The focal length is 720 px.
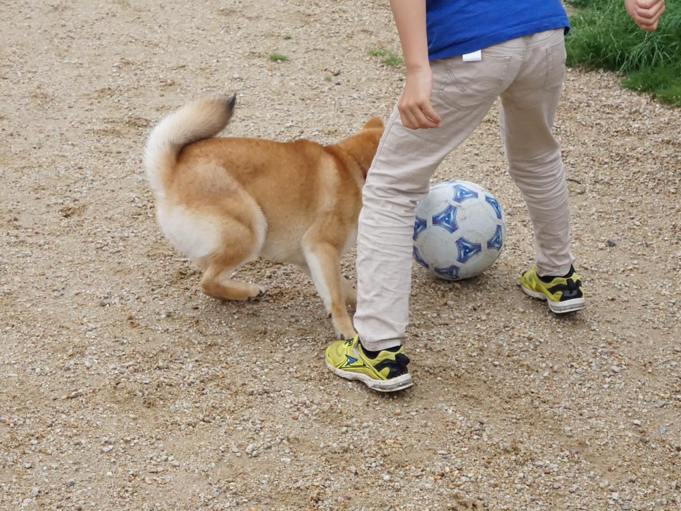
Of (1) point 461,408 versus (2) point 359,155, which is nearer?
(1) point 461,408

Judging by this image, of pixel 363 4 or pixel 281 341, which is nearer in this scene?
pixel 281 341

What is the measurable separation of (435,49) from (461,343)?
56.7 inches

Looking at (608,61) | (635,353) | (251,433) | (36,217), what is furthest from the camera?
(608,61)

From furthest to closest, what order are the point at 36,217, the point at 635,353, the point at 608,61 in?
the point at 608,61
the point at 36,217
the point at 635,353

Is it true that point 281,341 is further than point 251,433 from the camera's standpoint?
Yes

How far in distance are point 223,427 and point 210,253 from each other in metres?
0.88

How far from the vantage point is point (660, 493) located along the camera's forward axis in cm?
258

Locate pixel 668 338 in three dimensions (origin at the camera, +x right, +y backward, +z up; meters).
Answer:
(1.57, -3.48, -0.39)

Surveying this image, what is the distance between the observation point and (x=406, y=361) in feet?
9.70

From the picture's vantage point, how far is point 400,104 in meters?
2.40

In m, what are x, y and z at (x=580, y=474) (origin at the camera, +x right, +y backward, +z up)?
(0.88, -2.66, -0.80)

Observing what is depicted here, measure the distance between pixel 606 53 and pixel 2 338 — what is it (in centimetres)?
519

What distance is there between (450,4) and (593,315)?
1839 millimetres

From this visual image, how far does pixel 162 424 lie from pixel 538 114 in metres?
1.92

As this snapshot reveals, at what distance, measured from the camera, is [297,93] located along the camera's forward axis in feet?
18.9

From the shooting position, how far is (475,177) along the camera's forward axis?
4.80 metres

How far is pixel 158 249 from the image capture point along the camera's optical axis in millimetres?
4068

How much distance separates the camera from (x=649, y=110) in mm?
5570

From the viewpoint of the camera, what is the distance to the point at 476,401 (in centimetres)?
302

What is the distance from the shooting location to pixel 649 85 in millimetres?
5798

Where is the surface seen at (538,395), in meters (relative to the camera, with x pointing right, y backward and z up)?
(0.84, -3.08, -0.60)

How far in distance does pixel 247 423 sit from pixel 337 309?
768mm
